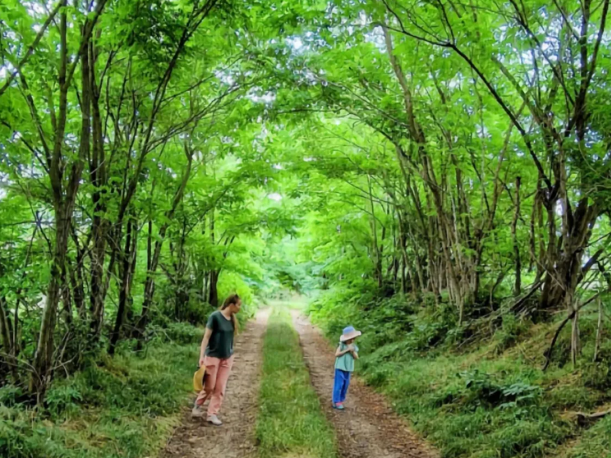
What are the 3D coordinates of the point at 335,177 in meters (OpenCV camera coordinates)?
(0.88, -1.52, 14.12)

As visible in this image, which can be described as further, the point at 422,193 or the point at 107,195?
the point at 422,193

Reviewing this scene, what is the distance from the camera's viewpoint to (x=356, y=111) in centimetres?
1038

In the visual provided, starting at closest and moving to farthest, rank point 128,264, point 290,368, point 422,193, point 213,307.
point 128,264, point 290,368, point 422,193, point 213,307

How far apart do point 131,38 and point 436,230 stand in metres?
10.0

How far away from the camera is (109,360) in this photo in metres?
8.09

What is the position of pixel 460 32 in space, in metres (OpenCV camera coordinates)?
(2.29, -2.91, 7.10)

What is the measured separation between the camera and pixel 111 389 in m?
7.17

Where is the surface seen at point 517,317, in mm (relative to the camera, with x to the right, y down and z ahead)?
(4133, 1724, 9380)

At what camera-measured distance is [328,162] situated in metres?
13.2

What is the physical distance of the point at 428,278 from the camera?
15621mm

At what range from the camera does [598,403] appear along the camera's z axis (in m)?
5.91

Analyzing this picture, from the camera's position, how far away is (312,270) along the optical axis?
95.1ft

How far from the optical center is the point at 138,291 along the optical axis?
13360 mm

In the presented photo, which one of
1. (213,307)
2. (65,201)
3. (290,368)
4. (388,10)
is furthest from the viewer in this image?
(213,307)

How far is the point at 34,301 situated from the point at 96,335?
180 centimetres

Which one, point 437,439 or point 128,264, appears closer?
point 437,439

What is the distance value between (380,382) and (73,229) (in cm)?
634

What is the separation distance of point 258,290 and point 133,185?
2236cm

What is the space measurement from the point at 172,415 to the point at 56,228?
319 centimetres

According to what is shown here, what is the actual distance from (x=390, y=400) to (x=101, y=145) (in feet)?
21.2

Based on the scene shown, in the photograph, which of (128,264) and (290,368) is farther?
(290,368)

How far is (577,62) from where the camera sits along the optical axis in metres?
7.16
